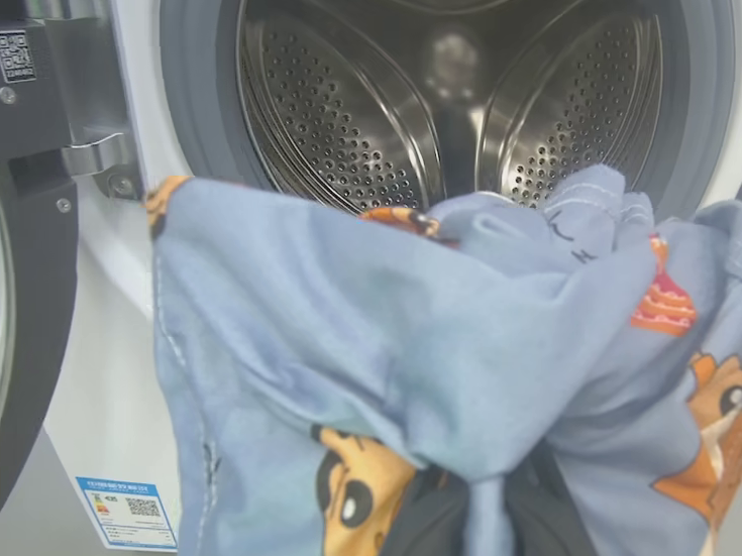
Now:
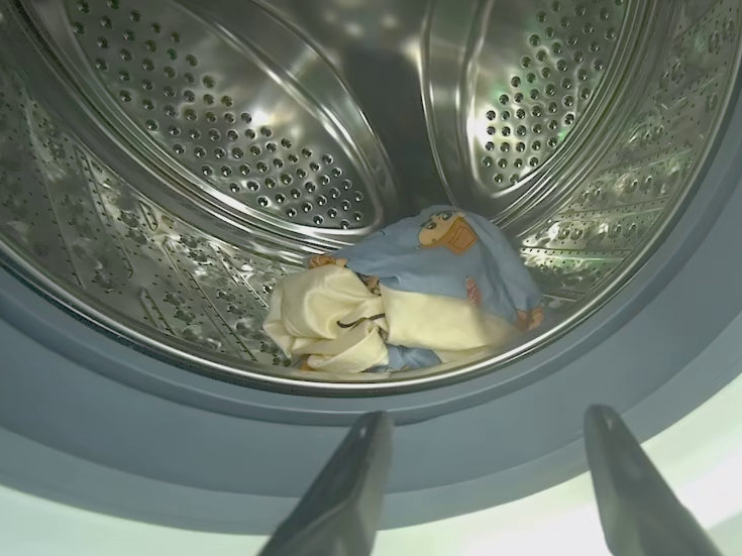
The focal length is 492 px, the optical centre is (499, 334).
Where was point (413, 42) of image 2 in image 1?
[479, 109]
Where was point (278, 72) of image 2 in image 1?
[388, 107]
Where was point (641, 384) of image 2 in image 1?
hidden
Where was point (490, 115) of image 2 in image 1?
[519, 169]
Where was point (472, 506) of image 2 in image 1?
hidden
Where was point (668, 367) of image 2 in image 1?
hidden
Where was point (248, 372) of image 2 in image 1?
hidden
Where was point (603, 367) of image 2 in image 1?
hidden
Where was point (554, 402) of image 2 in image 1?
hidden
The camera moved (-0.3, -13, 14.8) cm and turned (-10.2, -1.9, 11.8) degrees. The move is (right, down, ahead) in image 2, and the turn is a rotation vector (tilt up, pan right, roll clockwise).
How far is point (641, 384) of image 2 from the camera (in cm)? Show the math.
In image 1: hidden, so can't triangulate
Estimated depth ≈ 20.6 cm
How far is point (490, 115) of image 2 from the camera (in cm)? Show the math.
In image 1: (519, 169)
Lens distortion: small
Without the rotation = (519, 169) rotated by (10.2, 1.9, -11.8) degrees = (491, 62)
Parallax in y = 62 - 115 = -53 px
Pixels from centre = 62 - 334 = -272 px
Depth = (focal length × move down - pixels from centre × move ahead) / parallax = (492 × (-13) - (-272) × 14.8) / (-53) = (-6396 - (-4025.6)) / (-53) = -2370.4 / (-53) = 44.7 cm
